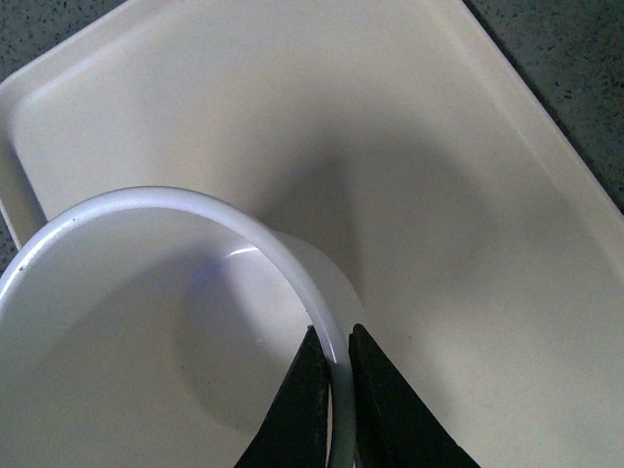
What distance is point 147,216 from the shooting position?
10.0 cm

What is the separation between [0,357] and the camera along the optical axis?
0.098 meters

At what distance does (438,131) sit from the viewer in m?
0.183

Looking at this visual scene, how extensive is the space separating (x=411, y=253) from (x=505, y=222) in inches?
1.53

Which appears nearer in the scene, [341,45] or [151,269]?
[151,269]

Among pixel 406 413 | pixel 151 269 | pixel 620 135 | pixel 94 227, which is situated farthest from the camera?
pixel 620 135

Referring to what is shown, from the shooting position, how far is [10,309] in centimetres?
9.7

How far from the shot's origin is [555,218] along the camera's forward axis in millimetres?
173

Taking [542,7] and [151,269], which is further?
[542,7]

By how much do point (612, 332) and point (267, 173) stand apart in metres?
0.148

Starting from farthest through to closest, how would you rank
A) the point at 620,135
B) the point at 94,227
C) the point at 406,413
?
the point at 620,135 → the point at 94,227 → the point at 406,413

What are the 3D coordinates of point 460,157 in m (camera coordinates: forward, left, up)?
(0.180, -0.060, 0.031)

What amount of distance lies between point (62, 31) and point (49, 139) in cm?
5.4

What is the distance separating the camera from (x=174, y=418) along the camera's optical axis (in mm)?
151

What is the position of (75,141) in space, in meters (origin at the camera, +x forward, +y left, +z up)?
(0.196, 0.107, 0.042)

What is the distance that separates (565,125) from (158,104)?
0.172m

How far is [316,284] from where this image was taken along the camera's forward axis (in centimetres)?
8.6

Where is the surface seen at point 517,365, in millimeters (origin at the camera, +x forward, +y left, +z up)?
(167, -78, -50)

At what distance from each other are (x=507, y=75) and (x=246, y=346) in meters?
0.150

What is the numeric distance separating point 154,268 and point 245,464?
0.093 meters

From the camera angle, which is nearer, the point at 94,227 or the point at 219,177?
the point at 94,227

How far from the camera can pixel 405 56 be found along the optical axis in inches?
7.44

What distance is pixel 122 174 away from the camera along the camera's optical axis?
19.2 centimetres
